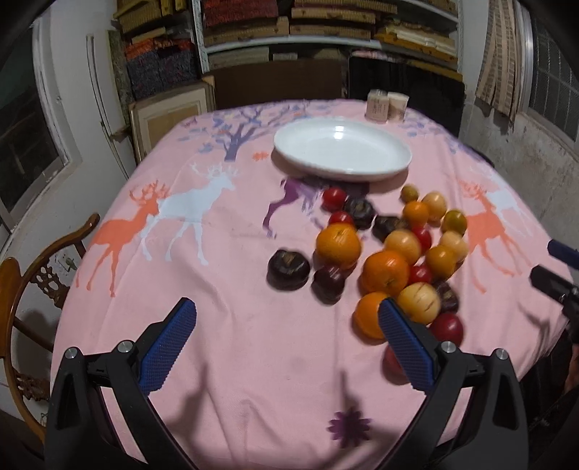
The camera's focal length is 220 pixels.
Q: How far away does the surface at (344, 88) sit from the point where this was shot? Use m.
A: The surface at (344, 88) sits about 1.197 meters away.
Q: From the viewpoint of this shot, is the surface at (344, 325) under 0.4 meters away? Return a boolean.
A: true
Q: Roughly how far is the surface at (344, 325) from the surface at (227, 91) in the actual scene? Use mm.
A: ~1482 millimeters
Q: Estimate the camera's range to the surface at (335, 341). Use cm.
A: The surface at (335, 341) sits about 17.2 centimeters away.
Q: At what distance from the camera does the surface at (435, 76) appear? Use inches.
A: 38.7 inches from the camera.
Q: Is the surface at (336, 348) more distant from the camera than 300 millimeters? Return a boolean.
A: false
